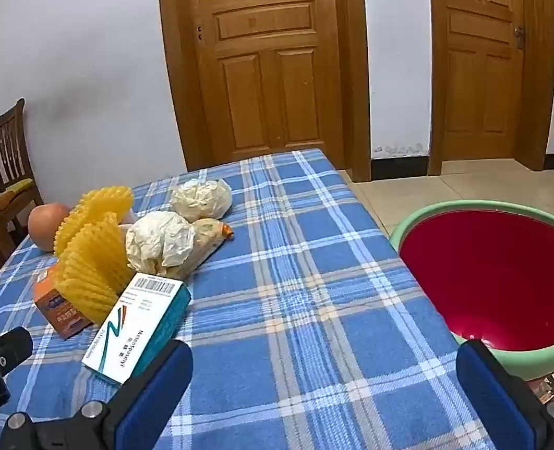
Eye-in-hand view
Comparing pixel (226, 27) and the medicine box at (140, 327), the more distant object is pixel (226, 27).
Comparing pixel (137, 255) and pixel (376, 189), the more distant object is pixel (376, 189).
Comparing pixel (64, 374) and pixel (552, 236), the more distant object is pixel (552, 236).
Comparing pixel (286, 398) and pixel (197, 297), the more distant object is pixel (197, 297).
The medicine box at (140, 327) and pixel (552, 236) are 43.6 centimeters apart.
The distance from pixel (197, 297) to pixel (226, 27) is 171.2 centimeters.
